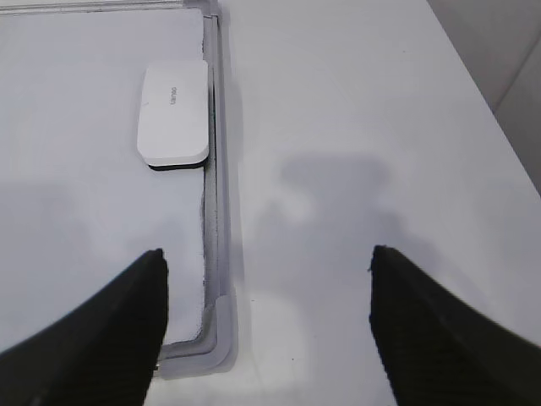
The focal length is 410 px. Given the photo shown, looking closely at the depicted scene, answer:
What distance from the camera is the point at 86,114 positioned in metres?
0.418

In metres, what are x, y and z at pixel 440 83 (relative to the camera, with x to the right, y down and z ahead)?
(0.186, -0.115, 0.461)

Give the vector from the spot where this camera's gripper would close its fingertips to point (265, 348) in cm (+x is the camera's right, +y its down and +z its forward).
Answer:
(-0.4, 8.8, 17.3)

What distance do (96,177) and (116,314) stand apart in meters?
0.313

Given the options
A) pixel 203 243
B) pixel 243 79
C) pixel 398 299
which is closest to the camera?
pixel 398 299

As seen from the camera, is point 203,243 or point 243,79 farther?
point 243,79

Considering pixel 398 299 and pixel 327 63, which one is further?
pixel 327 63

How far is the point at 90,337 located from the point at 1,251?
0.305 metres

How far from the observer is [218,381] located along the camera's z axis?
28.1cm

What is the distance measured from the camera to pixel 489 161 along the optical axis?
0.397 meters

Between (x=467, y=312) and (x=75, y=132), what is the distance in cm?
40.0

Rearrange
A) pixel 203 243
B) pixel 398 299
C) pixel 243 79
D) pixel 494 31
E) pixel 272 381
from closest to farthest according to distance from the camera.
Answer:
pixel 398 299 < pixel 272 381 < pixel 203 243 < pixel 243 79 < pixel 494 31

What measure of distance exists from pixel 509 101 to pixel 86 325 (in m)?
0.806

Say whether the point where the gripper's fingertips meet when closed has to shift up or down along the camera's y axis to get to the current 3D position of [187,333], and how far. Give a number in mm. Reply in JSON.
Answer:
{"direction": "down", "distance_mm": 76}

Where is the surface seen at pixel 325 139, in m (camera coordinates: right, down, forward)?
(0.053, -0.047, 0.409)

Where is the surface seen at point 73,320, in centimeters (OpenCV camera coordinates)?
(-3.9, 2.6, 8.2)

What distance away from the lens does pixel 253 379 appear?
282 mm

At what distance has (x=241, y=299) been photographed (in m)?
0.314

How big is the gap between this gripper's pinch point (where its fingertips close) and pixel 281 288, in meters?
0.205

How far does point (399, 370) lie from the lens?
0.102 m

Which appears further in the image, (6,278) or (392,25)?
(392,25)

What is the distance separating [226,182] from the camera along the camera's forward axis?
37.4 cm

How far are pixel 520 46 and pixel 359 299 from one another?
0.573 meters

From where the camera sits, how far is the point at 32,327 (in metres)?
0.289

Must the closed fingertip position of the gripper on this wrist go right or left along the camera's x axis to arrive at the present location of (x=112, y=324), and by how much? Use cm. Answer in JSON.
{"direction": "left", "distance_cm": 3.0}

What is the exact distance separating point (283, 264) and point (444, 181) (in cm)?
17.1

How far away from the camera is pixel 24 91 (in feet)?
1.431
